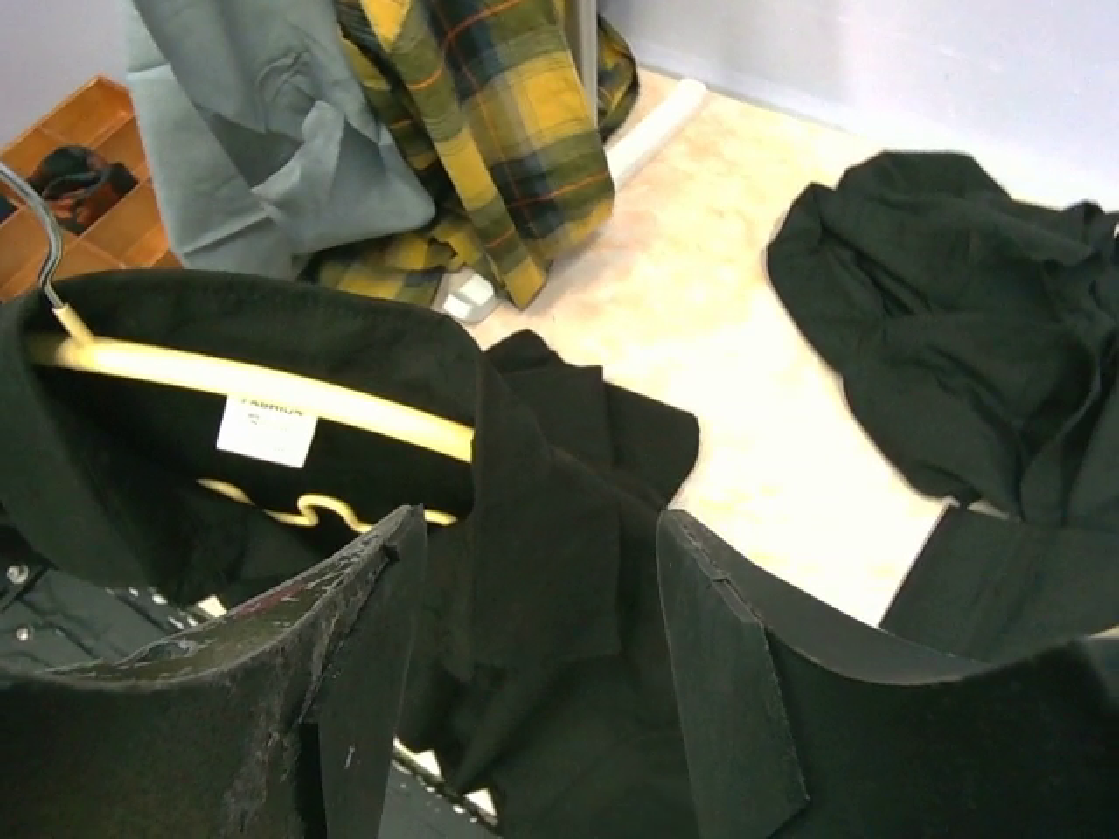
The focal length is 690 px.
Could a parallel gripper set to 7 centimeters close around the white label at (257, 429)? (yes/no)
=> yes
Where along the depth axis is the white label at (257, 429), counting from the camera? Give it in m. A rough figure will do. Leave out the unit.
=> 0.23
